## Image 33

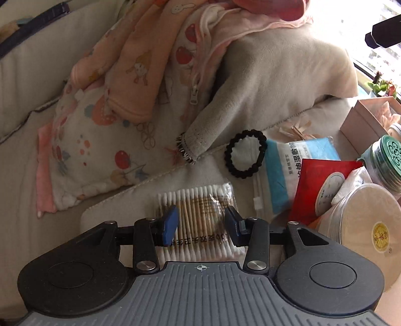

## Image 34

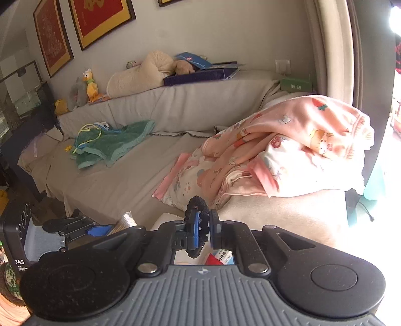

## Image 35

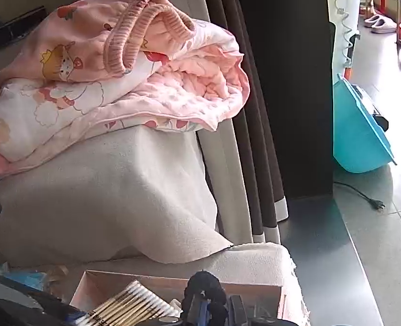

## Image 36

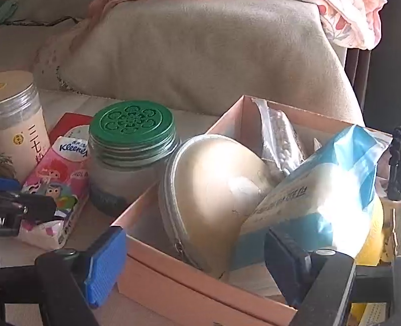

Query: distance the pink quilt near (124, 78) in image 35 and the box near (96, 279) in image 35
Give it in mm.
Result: Approximately 227 millimetres.
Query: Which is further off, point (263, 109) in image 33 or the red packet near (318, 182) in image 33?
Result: The more distant is point (263, 109) in image 33.
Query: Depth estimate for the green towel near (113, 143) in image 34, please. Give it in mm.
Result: About 1018 millimetres from the camera.
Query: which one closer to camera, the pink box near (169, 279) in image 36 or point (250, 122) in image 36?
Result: The pink box near (169, 279) in image 36 is closest.
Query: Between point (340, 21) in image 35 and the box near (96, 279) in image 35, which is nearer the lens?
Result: The closer one is the box near (96, 279) in image 35.
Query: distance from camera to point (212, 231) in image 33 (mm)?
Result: About 156 millimetres from the camera.
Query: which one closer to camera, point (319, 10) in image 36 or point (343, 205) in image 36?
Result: That's point (343, 205) in image 36.
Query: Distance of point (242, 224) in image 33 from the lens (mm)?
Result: The depth is 107 millimetres.
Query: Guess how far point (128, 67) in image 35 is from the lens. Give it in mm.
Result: Estimated at 387 millimetres.
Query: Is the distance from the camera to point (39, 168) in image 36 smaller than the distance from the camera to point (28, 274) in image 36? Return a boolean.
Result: False
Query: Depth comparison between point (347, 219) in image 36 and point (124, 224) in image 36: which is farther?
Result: Farther: point (124, 224) in image 36
